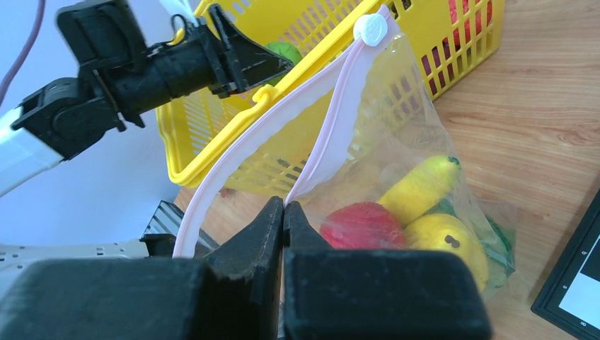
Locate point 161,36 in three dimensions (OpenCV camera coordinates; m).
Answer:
(-0.314, -0.307, 0.701)

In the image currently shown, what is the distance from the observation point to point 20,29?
0.545 meters

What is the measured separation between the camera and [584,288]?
26.4 cm

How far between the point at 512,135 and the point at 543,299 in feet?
0.627

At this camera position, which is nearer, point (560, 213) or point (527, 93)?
point (560, 213)

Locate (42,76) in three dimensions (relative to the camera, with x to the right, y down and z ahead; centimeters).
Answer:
(-49.4, -17.8, 58.4)

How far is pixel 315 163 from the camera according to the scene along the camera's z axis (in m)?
0.145

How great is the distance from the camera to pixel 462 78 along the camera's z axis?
44.2 centimetres

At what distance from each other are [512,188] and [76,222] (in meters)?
0.841

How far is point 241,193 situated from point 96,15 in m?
0.413

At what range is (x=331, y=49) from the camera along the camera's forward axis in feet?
0.938

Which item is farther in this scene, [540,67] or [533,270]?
[540,67]

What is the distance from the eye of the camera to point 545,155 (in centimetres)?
34.8

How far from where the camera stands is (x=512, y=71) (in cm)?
40.4

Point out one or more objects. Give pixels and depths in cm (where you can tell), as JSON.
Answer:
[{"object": "pink zipper", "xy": [332, 127], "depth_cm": 14.6}, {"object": "red fruit", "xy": [361, 222]}]

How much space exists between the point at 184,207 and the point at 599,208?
73.0 cm

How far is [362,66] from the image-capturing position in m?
0.149

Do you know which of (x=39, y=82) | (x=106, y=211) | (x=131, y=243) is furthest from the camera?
(x=106, y=211)
